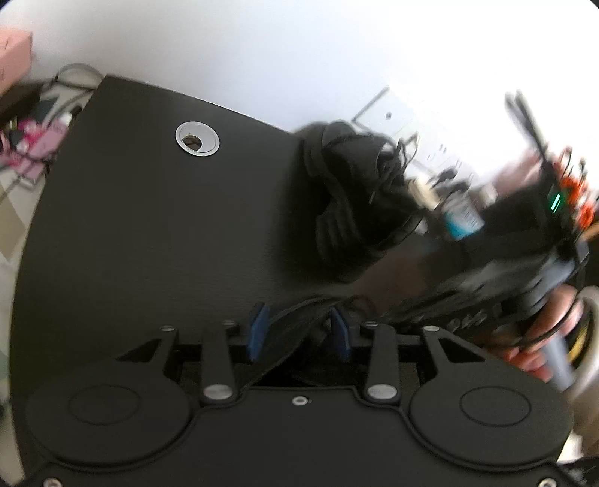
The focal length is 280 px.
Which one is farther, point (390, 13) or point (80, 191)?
point (390, 13)

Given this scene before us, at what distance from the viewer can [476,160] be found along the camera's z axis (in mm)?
557

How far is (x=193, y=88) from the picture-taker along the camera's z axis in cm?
33.1

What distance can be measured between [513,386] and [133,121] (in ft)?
1.237

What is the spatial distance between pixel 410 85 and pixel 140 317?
48.1cm

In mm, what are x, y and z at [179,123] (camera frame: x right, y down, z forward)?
(-150, -149, 305)

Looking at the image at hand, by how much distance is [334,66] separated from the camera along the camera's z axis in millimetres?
343

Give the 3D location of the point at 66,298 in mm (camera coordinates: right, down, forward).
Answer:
(-187, 45, 163)

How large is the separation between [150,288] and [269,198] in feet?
0.602

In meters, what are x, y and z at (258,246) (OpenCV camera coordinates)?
(-0.044, 0.003, 0.304)

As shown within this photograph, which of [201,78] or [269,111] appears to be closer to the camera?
[201,78]

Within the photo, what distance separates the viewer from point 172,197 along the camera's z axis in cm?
26.3

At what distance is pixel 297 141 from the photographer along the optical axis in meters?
0.433

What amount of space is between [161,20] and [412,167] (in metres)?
0.546

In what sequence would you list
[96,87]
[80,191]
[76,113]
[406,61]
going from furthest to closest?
[406,61], [96,87], [76,113], [80,191]

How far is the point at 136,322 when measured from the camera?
0.195 metres

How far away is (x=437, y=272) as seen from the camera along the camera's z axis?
1.778ft

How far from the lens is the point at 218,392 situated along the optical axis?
2.37 inches

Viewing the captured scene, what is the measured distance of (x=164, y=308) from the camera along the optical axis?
215 mm

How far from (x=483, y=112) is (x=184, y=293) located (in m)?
0.595

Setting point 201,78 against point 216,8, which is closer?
point 216,8

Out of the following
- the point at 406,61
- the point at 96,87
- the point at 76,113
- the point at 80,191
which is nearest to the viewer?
the point at 80,191

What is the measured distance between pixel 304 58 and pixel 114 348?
0.400 meters
